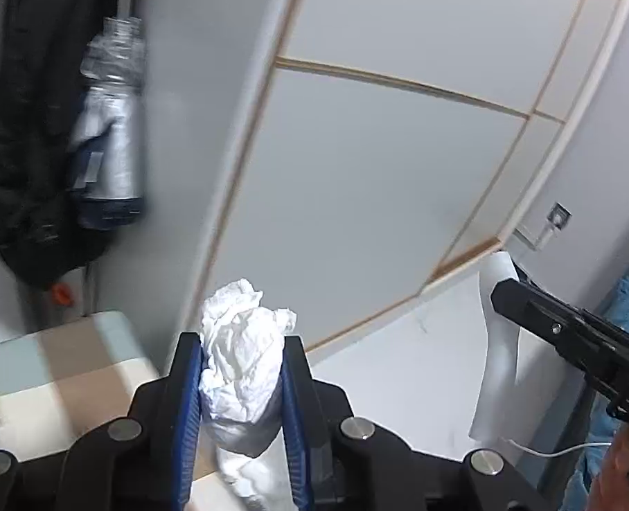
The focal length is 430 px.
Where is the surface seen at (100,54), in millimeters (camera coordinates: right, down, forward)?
(-203, -201, 349)

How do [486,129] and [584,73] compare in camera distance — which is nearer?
[486,129]

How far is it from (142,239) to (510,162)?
0.873 metres

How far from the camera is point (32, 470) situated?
6.9 centimetres

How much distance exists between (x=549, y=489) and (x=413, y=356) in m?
0.551

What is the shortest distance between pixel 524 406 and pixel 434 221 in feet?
2.313

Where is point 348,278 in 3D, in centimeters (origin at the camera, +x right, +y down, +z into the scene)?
(5.8, 3.9, 71.2)

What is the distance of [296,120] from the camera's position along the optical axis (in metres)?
0.362

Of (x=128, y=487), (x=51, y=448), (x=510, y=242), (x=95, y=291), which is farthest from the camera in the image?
(x=510, y=242)

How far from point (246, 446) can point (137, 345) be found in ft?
0.942

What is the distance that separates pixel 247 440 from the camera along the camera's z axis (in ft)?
0.355

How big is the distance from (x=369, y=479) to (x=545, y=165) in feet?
5.475

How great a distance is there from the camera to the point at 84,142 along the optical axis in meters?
0.358

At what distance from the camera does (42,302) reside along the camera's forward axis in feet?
2.518

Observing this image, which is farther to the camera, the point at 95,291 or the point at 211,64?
the point at 95,291

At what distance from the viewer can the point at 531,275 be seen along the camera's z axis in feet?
5.290

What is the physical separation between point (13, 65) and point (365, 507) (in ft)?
1.455

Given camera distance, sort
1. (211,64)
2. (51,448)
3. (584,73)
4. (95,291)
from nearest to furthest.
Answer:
1. (51,448)
2. (211,64)
3. (95,291)
4. (584,73)

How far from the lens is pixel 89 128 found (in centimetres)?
35.4

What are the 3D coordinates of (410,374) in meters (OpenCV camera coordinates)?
(0.255, 0.305, 1.060)

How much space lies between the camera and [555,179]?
1459 millimetres

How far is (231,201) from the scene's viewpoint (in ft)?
1.230

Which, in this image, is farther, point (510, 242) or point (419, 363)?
point (510, 242)
